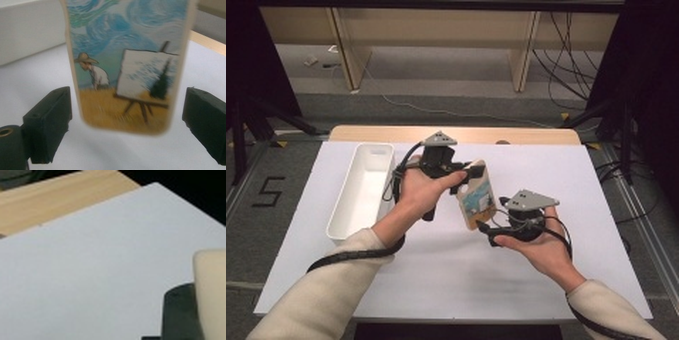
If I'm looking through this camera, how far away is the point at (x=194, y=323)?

8.7cm

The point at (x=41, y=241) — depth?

41.9cm

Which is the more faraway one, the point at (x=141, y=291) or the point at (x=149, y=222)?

The point at (x=149, y=222)

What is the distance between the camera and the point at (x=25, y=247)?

40.9cm

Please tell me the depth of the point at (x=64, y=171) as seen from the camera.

149.5cm

